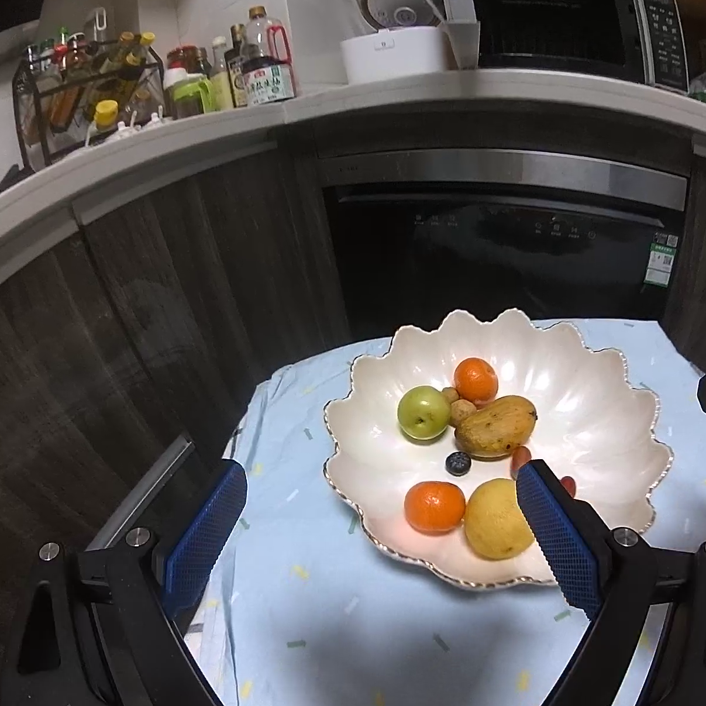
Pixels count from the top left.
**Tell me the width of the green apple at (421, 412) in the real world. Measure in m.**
0.048m

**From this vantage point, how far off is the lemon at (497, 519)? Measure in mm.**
Maybe 206mm.

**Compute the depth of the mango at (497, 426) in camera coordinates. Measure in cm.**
28.8cm from the camera.

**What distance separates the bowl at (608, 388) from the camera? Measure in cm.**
It's about 29.5cm away.

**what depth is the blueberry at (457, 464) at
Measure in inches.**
Roughly 11.4in.

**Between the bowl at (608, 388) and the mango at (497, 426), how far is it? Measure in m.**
approx 0.124m

